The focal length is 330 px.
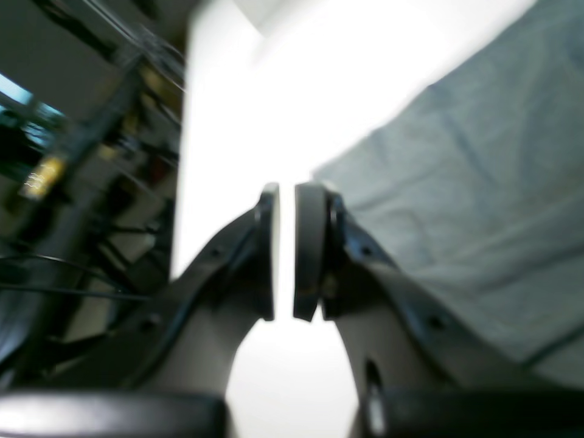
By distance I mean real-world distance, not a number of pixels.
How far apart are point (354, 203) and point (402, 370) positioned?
0.220m

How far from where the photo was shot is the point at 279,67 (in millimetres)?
543

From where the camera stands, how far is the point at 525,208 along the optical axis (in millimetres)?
183

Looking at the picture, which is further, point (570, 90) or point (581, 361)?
point (570, 90)

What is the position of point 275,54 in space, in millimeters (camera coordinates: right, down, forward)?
(-29, -291, 588)

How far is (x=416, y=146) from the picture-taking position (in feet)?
0.870

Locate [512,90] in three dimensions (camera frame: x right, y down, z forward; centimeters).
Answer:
(15.9, -9.2, 23.5)

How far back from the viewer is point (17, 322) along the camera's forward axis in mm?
434

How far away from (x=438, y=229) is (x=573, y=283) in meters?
0.078

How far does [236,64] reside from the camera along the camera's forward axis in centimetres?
73.4

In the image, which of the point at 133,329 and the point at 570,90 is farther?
the point at 570,90

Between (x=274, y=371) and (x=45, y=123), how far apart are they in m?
4.465

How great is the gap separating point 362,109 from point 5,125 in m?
4.608

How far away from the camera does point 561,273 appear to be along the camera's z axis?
6.15 inches

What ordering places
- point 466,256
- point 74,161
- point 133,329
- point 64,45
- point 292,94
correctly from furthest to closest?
point 64,45 → point 74,161 → point 292,94 → point 466,256 → point 133,329

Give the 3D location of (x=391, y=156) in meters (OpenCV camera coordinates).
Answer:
(0.084, -0.053, 0.278)

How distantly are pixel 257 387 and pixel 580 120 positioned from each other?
0.276 metres

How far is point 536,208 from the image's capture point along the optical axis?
7.05 inches

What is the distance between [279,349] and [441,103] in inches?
9.39

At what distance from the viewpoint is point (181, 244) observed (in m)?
0.465

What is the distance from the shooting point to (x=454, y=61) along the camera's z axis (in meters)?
0.285

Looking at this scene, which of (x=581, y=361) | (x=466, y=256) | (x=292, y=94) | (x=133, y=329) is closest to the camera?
(x=133, y=329)

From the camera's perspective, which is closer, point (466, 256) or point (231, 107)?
point (466, 256)
